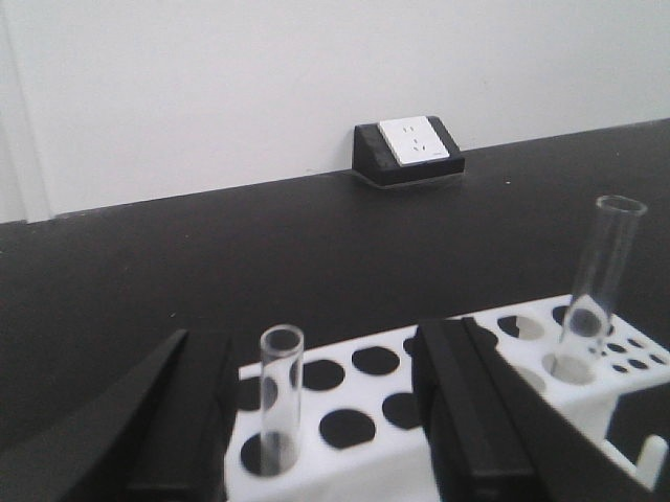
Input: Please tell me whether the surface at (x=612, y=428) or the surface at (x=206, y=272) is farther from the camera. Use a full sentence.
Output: Of the pair the surface at (x=612, y=428) and the surface at (x=206, y=272), the one farther out is the surface at (x=206, y=272).
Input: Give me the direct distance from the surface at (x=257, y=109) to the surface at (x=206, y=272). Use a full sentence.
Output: The distance separating the surface at (x=257, y=109) and the surface at (x=206, y=272) is roughly 277 mm.
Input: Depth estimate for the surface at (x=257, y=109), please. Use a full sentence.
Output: The depth at the surface at (x=257, y=109) is 697 mm.
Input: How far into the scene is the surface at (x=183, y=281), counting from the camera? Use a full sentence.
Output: Measured from the camera, the surface at (x=183, y=281) is 497 mm away.
